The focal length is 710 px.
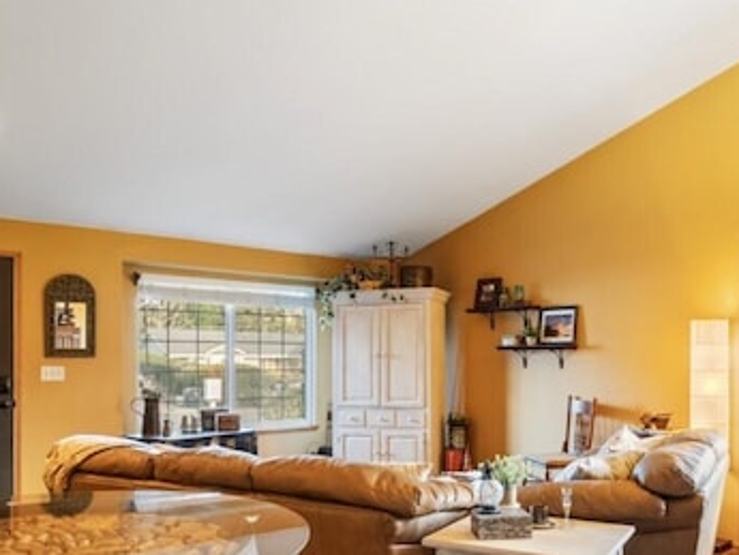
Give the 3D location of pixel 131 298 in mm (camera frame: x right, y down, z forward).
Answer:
(-1812, 192, 5747)

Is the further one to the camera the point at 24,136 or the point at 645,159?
the point at 645,159

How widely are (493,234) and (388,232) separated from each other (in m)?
0.95

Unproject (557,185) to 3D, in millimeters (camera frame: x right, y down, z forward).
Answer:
(1602, -768, 5911)

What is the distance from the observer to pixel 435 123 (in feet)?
16.2

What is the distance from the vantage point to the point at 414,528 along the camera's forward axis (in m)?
2.68

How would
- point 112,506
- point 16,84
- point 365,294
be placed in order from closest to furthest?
1. point 112,506
2. point 16,84
3. point 365,294

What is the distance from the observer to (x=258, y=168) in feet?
16.9

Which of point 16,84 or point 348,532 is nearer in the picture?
point 348,532

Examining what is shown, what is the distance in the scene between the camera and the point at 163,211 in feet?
18.0

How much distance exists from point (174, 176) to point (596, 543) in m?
3.74

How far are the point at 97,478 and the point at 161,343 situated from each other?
8.91 feet

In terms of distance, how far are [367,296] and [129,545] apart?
491 cm

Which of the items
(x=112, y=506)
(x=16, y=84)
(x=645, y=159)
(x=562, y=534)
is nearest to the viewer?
(x=112, y=506)

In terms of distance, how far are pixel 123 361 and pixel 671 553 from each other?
425 cm

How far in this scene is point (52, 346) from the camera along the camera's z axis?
5297 millimetres

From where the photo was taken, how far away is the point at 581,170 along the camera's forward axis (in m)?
5.75

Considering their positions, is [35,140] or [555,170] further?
[555,170]

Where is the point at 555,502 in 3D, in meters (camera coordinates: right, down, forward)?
(0.81, 0.98, 2.91)

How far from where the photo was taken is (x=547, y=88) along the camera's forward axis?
4777 mm

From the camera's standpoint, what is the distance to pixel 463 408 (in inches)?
254

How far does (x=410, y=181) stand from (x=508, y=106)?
1.08m

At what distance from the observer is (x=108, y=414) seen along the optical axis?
5452 mm
